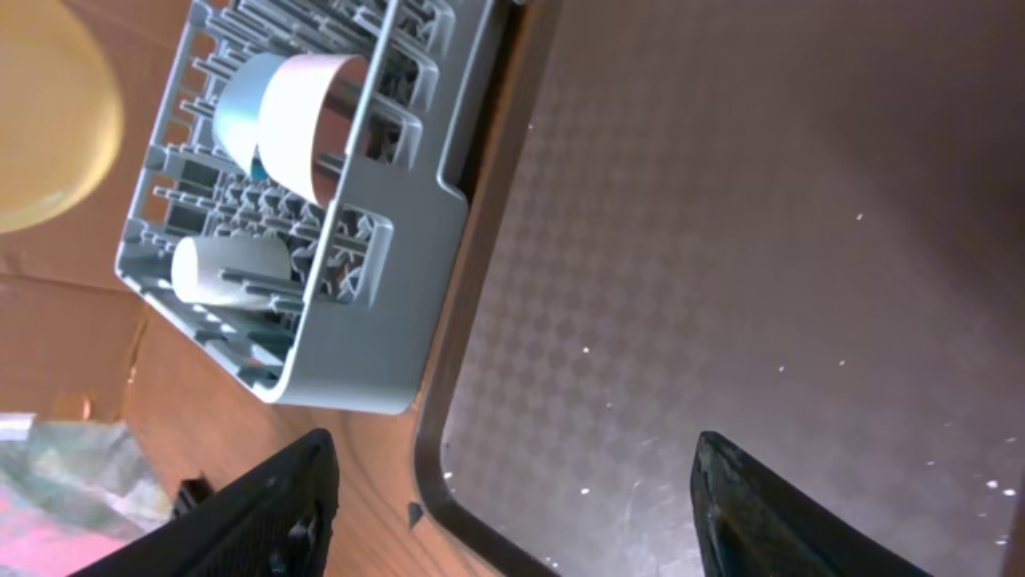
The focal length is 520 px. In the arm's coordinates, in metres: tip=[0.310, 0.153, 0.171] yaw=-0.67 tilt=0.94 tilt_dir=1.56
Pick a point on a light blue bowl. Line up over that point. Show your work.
Light blue bowl: at (236, 112)
Spot straight below the gripper: (770, 449)
Error right in the picture ~ -0.350 m
Error up in the picture ~ 0.258 m
Picture right, in the arm's axes = (cos(yaw), sin(yaw)) = (cos(-0.67), sin(-0.67)) = (0.784, -0.621)
Picture up, in the arm's axes = (-sin(yaw), cos(yaw)) = (0.621, 0.784)
Move = error right * picture right + error up * picture up = -0.350 * (0.784, -0.621) + 0.258 * (0.621, 0.784) = (-0.114, 0.420) m
Target = tip + move = (0.310, 0.153) + (-0.114, 0.420) = (0.196, 0.573) m
Length of the move = sqrt((-0.114)**2 + 0.420**2) = 0.435 m
Lined up before the move (within 0.02 m)? 0.435 >= 0.02, so no
